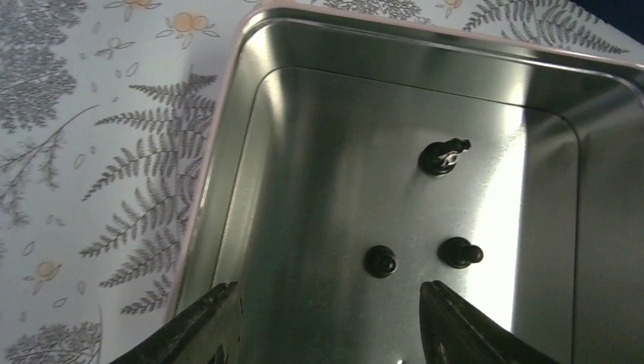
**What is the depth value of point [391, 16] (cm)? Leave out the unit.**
19.8

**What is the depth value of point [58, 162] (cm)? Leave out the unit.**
17.9

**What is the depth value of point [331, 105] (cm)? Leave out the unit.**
18.3

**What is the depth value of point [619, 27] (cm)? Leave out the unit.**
19.9

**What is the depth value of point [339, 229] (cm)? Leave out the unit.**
17.1

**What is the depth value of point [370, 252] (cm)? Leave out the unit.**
16.9

